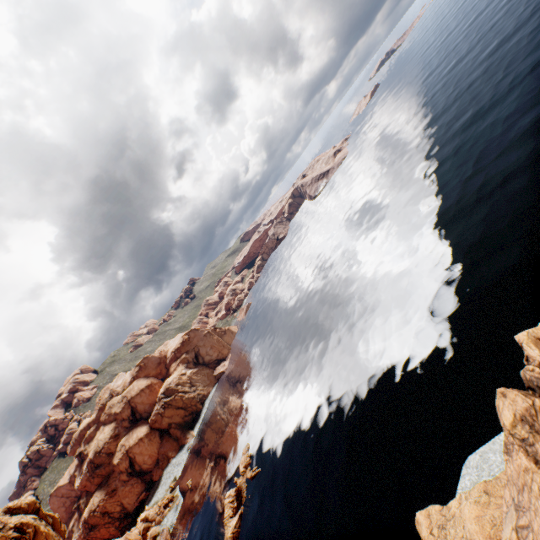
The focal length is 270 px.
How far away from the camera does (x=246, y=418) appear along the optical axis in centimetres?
6372

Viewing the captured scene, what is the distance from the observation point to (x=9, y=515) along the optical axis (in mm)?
36844

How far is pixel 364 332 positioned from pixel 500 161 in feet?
110

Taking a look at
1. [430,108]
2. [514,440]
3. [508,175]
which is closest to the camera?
[514,440]

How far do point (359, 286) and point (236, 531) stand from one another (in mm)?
46290

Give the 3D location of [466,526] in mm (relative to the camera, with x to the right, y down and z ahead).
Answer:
(12590, 16489, 17328)

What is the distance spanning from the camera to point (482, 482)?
21281mm

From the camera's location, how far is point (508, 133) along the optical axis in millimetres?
43469

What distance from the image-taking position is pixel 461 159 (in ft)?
166

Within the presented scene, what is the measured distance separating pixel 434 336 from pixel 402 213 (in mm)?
32249

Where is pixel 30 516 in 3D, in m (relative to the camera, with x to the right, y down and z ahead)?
(-32.75, 33.79, 36.97)

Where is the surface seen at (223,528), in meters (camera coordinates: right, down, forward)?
(-8.15, 45.02, 47.00)

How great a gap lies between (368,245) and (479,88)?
4284 cm

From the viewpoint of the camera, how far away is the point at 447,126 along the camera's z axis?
6303 cm

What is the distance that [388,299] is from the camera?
45.0 meters

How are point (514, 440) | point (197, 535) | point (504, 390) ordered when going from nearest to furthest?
point (514, 440) → point (504, 390) → point (197, 535)

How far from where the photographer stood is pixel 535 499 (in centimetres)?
1054

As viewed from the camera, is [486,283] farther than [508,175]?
No

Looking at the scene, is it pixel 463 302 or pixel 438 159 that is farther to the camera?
pixel 438 159

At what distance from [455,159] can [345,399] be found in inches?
1939

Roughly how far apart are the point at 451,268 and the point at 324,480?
32.8m

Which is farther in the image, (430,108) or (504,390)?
(430,108)

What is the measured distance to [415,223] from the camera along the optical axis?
51.2 m
